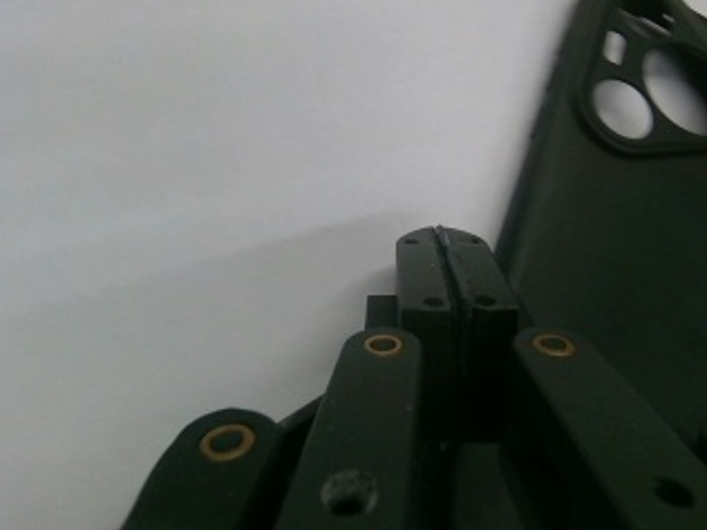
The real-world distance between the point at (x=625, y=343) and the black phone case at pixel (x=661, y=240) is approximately 30 mm.
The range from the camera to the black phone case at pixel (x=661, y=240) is 114 mm.
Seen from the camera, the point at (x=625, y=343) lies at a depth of 104 mm.
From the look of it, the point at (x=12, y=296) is 99 mm from the camera.
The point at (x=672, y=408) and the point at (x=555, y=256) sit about 42 mm from each other.
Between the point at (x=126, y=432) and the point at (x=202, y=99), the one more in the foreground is the point at (x=126, y=432).
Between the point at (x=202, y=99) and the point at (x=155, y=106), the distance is 10 mm.
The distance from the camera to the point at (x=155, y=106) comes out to 114 mm.
